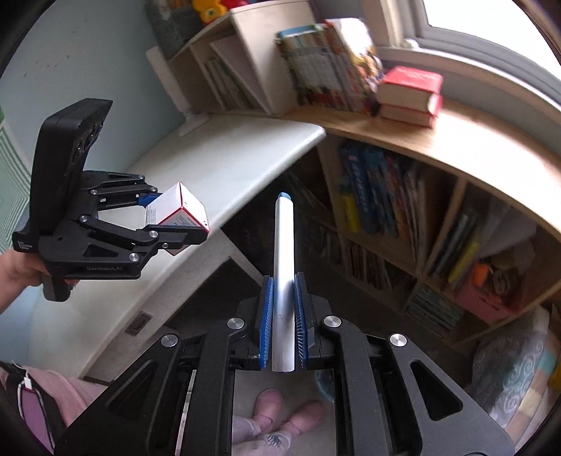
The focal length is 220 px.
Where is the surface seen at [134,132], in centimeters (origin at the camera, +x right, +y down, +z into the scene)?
(-58.3, -37.9, 63.3)

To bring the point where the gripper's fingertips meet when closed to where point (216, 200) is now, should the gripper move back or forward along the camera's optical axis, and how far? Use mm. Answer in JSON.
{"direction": "forward", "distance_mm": 180}

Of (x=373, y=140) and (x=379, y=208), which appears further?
(x=379, y=208)

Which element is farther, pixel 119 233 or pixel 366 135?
pixel 366 135

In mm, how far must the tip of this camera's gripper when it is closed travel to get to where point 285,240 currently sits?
33

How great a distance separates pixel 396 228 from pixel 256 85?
519 mm

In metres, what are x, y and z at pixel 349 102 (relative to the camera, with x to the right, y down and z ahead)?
(0.132, -0.253, 0.366)

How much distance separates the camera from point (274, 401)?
0.661 m

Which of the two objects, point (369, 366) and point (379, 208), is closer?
point (369, 366)

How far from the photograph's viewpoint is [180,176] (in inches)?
16.16

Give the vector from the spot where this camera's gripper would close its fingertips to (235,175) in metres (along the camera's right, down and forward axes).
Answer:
(-0.077, -0.121, 0.204)

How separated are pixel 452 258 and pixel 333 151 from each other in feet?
1.229

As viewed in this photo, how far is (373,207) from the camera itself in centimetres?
54.2

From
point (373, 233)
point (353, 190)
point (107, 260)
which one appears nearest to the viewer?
point (107, 260)

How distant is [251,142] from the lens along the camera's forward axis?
1.286ft

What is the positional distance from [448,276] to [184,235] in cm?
54.3

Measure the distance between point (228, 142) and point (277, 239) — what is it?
0.363m

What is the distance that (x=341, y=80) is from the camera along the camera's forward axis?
33.3 cm

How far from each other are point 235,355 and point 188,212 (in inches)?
4.74

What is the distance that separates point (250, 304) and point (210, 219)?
0.216m

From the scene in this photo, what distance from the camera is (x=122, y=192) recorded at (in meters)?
0.152

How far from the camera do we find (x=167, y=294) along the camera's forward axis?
376 millimetres

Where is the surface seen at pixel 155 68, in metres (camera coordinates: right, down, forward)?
(-0.428, -0.537, 0.474)

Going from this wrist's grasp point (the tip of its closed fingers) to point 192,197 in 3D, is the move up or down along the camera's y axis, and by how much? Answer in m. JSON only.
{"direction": "up", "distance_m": 0.064}

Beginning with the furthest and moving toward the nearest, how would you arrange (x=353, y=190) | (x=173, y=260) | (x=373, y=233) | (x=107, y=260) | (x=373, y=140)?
1. (x=373, y=233)
2. (x=353, y=190)
3. (x=373, y=140)
4. (x=173, y=260)
5. (x=107, y=260)

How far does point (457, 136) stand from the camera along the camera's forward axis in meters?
0.254

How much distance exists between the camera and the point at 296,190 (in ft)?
2.387
